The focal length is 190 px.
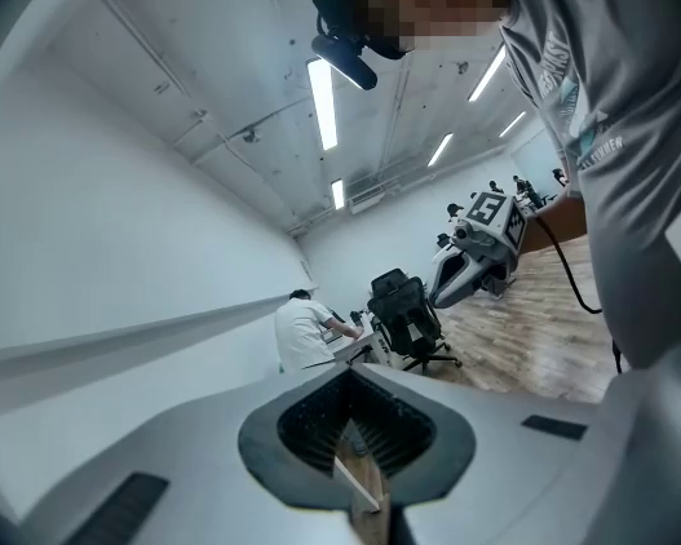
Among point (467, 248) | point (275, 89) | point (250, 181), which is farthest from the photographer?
point (250, 181)

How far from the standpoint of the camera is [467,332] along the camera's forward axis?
201.8 cm

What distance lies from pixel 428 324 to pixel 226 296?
1.679 meters

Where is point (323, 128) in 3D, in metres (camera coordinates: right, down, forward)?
(-0.209, -1.655, 1.924)

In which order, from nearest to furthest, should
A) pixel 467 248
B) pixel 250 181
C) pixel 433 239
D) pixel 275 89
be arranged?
pixel 467 248
pixel 275 89
pixel 250 181
pixel 433 239

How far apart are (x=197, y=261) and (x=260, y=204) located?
203.0 cm

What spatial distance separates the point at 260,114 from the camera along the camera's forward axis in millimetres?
1598

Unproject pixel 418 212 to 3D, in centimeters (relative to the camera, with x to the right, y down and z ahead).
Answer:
(184.1, -143.2, 431.0)

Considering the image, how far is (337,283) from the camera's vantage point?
451.0cm

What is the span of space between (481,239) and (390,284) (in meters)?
1.371

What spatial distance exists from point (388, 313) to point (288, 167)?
7.704 ft

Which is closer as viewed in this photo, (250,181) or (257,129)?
(257,129)

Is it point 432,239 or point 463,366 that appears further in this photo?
point 432,239

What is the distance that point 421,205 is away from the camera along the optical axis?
4.298 m

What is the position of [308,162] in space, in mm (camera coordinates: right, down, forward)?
(-481, -1599, 2577)

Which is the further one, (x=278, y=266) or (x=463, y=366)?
(x=278, y=266)

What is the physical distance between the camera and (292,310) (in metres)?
1.472

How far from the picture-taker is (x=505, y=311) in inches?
74.45

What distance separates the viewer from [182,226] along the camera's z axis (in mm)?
1214

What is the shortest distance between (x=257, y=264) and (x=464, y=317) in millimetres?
2781

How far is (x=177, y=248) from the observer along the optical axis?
1.086 metres

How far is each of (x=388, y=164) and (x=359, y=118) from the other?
1.386m

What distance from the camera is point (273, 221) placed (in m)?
3.609
